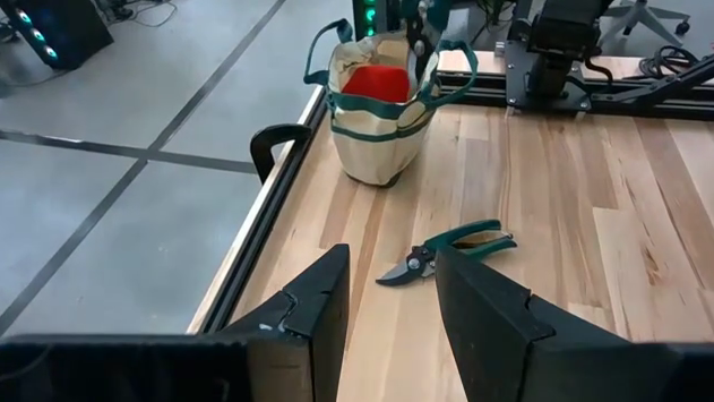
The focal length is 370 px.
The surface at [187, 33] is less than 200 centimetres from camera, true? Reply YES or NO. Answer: NO
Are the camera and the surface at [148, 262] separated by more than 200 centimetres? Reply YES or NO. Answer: NO
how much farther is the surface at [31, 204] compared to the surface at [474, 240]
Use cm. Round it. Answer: 136 centimetres
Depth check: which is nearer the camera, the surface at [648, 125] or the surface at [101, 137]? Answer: The surface at [648, 125]
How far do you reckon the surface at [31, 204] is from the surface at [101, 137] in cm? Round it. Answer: 52 centimetres
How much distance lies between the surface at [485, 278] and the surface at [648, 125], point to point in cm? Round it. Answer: 66 centimetres
